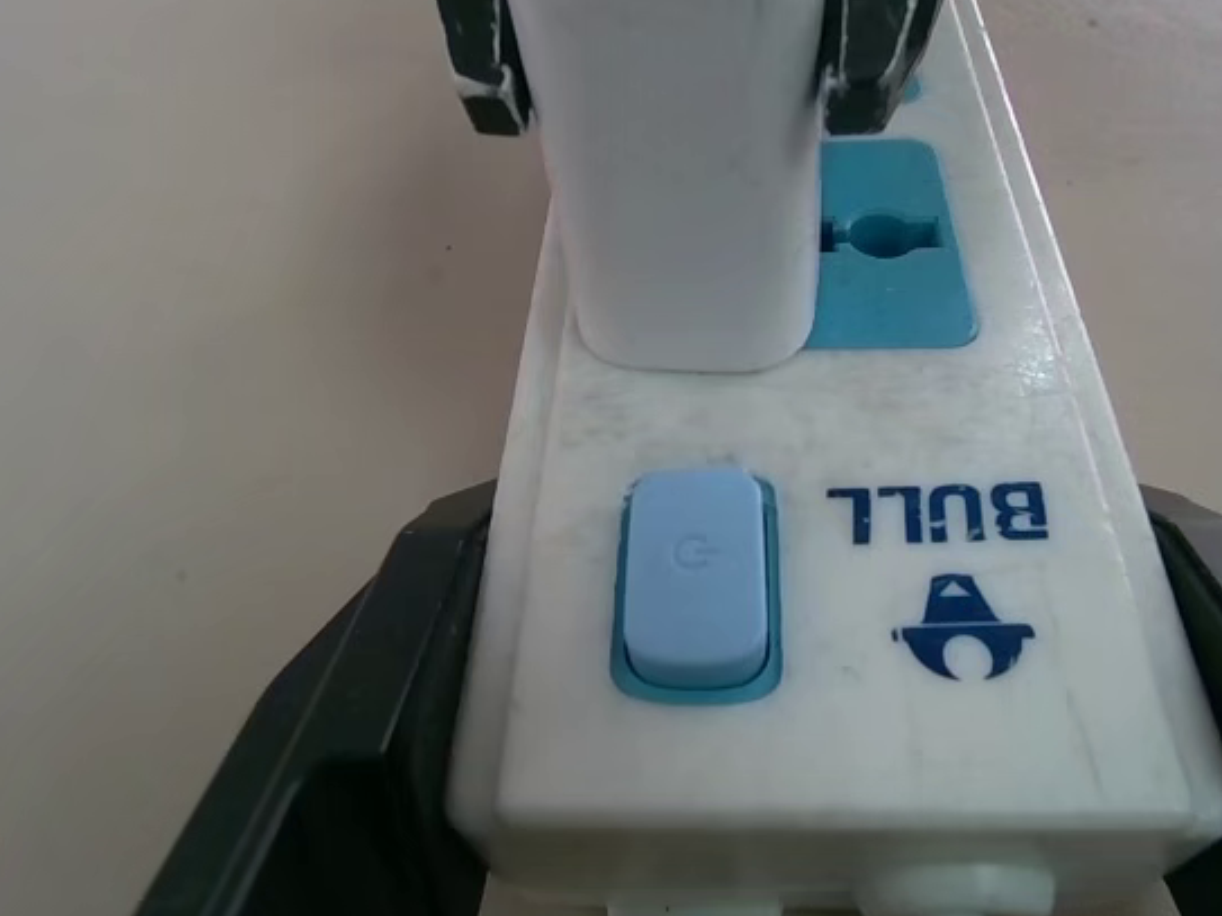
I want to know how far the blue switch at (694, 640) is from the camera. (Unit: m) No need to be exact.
0.07
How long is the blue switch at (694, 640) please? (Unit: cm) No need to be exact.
2
